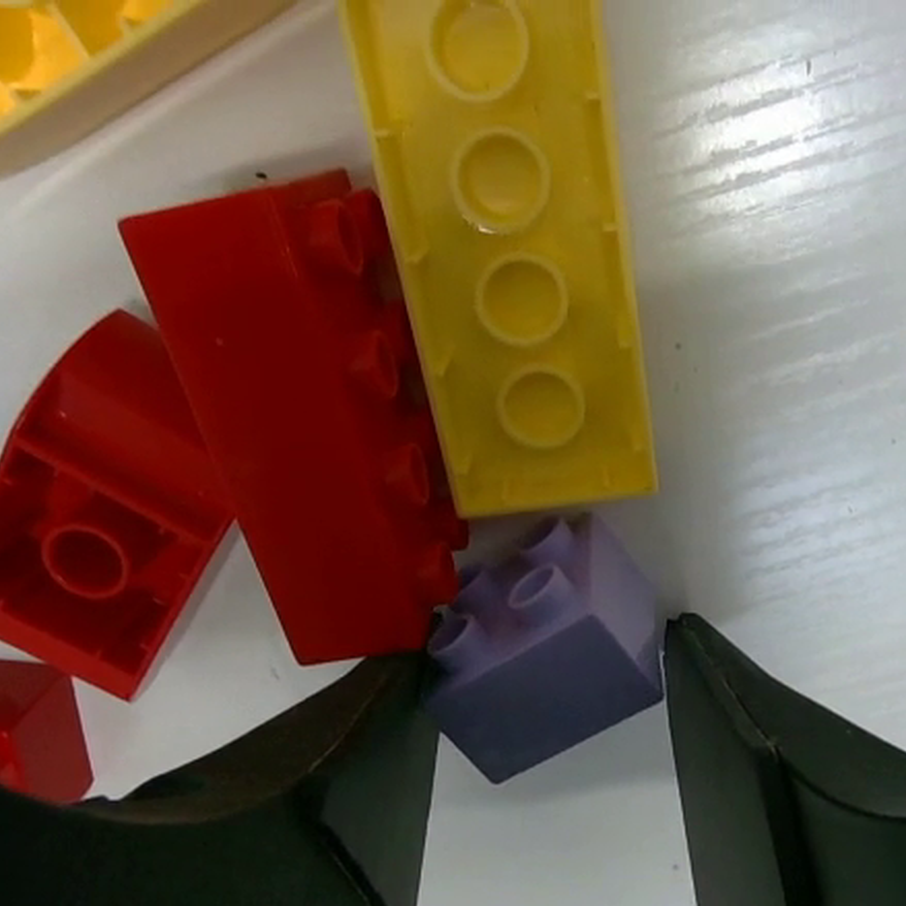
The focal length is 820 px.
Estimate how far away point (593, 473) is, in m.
0.123
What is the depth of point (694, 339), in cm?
12.6
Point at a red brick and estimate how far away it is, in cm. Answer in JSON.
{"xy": [306, 413], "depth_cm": 10.2}
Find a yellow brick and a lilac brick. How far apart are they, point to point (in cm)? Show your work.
Yellow brick: pixel (502, 248), depth: about 10.9 cm
Lilac brick: pixel (543, 620), depth: about 11.9 cm
Difference across the image: about 5.2 cm
Depth difference = 11.9 - 10.9 = 1.0 cm
Straight-line distance = sqrt(difference across the image^2 + depth difference^2) = sqrt(5.2^2 + 1.0^2) = 5.3 cm
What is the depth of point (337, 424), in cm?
10.2
